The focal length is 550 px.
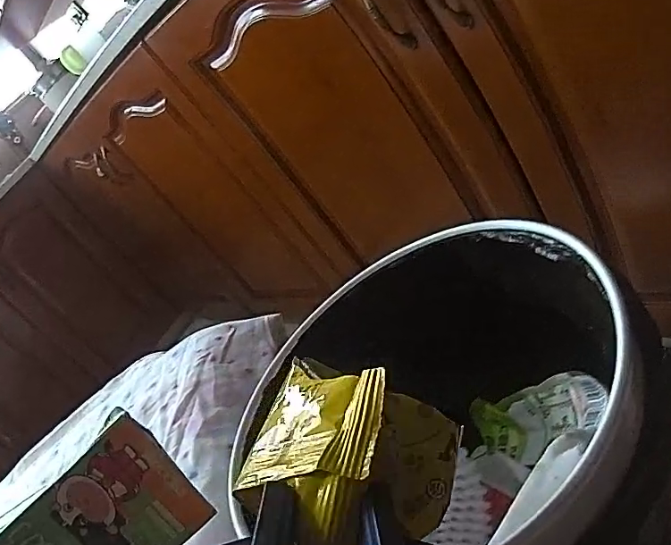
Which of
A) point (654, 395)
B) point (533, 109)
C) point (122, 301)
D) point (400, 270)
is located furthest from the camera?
point (122, 301)

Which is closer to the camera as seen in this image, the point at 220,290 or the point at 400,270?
the point at 400,270

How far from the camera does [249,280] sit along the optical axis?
1277mm

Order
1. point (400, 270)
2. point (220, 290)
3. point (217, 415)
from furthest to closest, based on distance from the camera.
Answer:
point (220, 290)
point (217, 415)
point (400, 270)

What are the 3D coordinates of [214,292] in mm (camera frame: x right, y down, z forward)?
(-323, 51, 1458)

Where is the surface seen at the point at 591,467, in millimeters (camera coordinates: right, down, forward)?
(78, 56, 146)

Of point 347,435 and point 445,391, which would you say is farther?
point 445,391

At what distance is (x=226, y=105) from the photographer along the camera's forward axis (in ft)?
2.646

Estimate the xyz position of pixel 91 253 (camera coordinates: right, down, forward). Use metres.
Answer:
(-0.731, -0.075, 1.550)

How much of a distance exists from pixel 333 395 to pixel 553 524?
0.079m

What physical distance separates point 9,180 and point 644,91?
155.8 centimetres

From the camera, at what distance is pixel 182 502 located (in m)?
0.167

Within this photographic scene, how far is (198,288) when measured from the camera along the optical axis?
4.916 ft

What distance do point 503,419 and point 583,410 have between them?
0.064 meters

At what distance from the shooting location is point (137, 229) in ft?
4.604

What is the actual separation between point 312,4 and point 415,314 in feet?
1.409

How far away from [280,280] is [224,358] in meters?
0.768

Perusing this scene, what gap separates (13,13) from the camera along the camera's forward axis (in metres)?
1.518

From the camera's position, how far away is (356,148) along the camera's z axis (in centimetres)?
73.4

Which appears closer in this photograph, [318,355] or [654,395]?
[654,395]

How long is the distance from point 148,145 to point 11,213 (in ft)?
2.246

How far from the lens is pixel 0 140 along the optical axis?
165.9 cm

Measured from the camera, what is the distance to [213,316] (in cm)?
161.3
